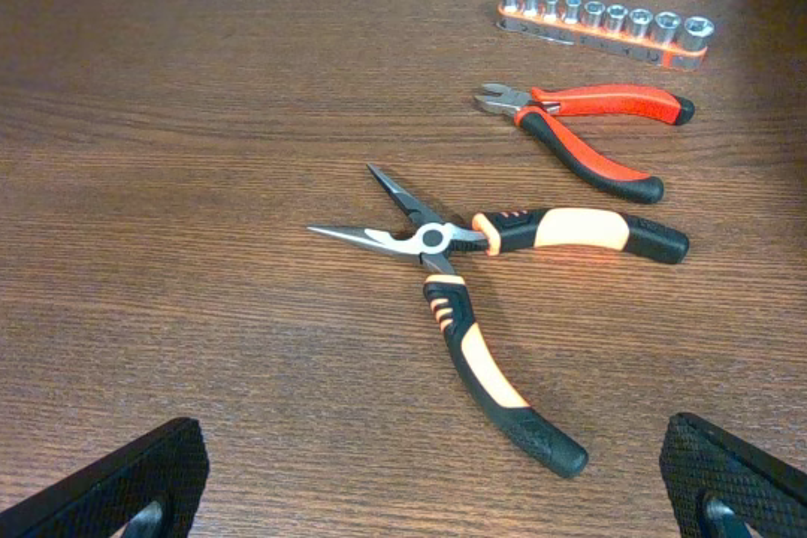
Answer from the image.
If a horizontal line swept up the image from its bottom edge, which would it touch first, the long-nose pliers at 474,241 or the small red cutters at 613,102?
The long-nose pliers
The gripper is over the long-nose pliers at 474,241 and must go to the small red cutters at 613,102. Which way across the image should it move, right or left?
Right
Coming at the long-nose pliers at 474,241 from the same side as the small red cutters at 613,102: is that the left or right in the camera image?
Right
